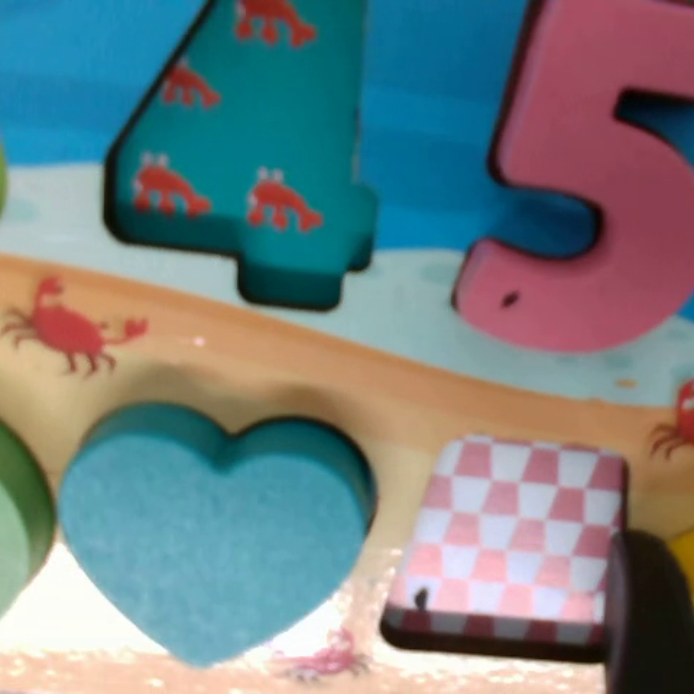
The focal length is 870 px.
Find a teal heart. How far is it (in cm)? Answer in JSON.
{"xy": [210, 528], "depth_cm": 10.8}
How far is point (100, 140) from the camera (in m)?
0.097
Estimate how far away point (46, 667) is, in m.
0.123
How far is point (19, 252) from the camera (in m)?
0.101
